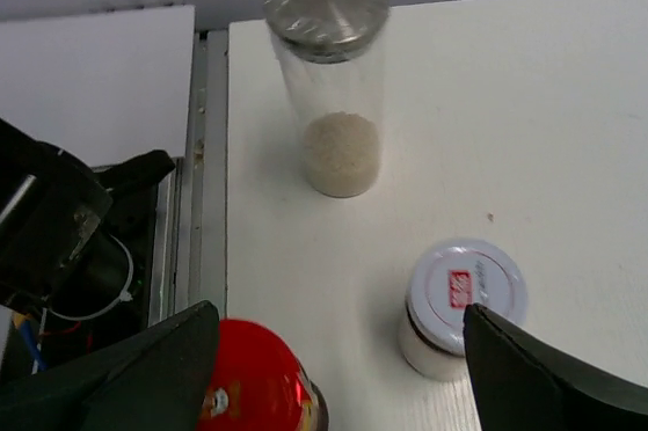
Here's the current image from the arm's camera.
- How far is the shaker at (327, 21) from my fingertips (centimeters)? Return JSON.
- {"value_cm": 16.4}
